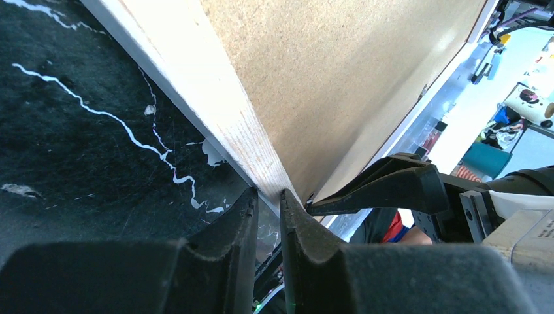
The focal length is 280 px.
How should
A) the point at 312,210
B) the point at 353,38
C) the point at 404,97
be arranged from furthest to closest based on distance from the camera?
the point at 404,97 → the point at 312,210 → the point at 353,38

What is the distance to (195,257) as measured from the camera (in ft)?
0.133

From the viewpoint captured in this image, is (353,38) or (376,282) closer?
(376,282)

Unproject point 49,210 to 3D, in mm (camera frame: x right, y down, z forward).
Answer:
(-62, 14, 77)

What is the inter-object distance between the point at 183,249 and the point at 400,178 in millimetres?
141

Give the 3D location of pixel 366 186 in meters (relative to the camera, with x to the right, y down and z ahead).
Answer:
(0.060, 0.017, 0.180)

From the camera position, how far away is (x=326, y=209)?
211 mm

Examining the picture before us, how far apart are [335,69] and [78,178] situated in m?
0.125

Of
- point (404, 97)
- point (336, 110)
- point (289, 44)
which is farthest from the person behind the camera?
point (404, 97)

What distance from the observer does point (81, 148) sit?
0.244 feet

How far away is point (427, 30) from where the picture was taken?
23.1 cm

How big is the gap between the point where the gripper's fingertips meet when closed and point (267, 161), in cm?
3.6

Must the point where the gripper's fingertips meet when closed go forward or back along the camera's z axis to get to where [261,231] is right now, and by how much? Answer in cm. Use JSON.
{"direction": "forward", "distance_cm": 6.9}

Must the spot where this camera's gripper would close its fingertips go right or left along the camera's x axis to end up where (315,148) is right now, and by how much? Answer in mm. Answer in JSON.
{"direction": "right", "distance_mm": 31}

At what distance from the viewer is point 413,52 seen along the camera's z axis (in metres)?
0.233

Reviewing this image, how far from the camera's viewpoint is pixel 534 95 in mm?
2318

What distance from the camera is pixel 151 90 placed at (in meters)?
0.080

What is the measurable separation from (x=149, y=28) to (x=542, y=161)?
3225 mm

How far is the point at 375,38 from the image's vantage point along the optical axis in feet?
0.542

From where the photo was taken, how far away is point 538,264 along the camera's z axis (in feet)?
0.282

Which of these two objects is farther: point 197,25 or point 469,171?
point 469,171

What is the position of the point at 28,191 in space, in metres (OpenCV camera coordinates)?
(-0.061, 0.008, 0.070)

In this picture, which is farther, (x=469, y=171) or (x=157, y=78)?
(x=469, y=171)

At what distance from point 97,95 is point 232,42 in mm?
43

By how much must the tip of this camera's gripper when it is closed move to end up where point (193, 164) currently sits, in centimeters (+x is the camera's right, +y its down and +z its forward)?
(-2.9, -1.6, -3.7)

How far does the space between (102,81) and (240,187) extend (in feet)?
0.305
